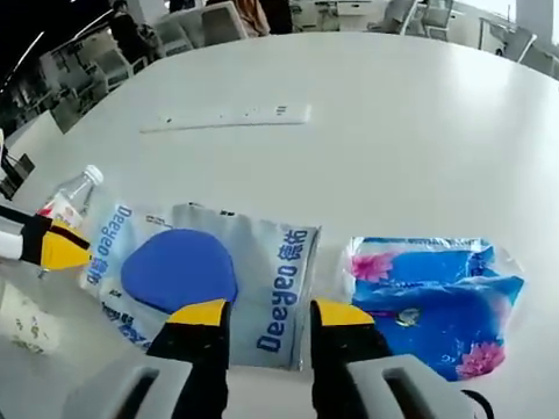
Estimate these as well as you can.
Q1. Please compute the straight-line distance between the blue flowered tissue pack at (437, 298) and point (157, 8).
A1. 5.745 metres

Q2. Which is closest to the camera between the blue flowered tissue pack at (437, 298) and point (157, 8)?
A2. The blue flowered tissue pack at (437, 298)

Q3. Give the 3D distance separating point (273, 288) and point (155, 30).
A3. 3.126 metres

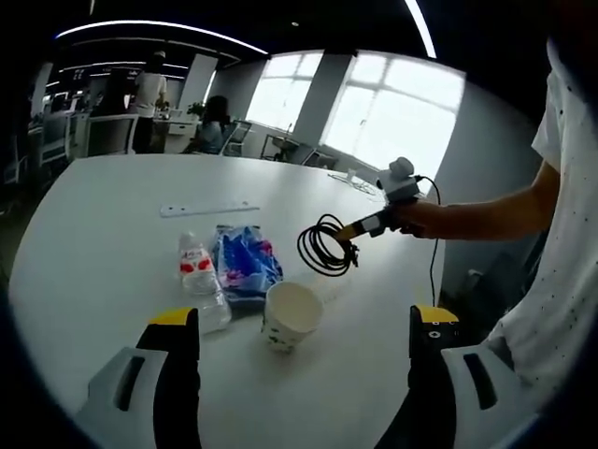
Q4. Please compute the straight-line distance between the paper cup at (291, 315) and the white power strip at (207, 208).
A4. 0.400 metres

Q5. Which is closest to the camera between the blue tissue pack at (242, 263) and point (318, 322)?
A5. Point (318, 322)

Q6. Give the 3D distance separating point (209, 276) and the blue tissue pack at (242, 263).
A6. 0.074 metres

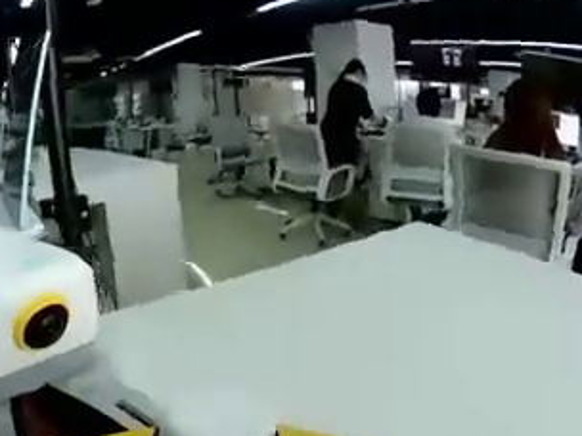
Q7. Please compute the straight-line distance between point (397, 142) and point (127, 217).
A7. 1.904 metres

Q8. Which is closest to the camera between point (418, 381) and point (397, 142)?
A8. Point (418, 381)

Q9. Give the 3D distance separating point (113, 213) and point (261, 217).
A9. 2.073 metres

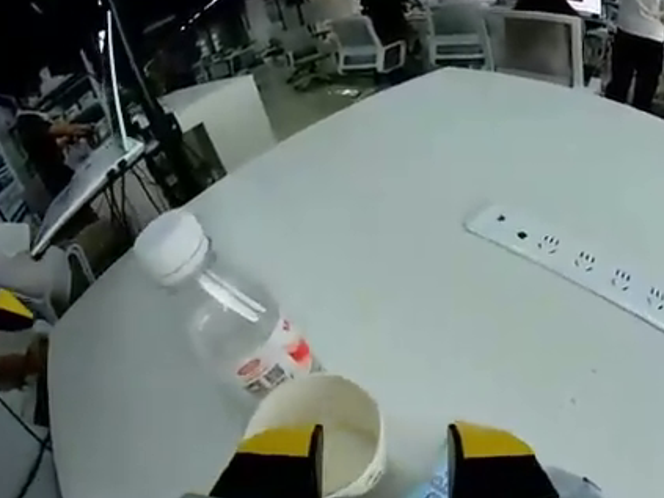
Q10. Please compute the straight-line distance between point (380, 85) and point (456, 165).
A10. 2.919 metres

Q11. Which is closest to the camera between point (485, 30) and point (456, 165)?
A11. Point (456, 165)

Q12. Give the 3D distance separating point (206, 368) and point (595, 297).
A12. 0.366 metres

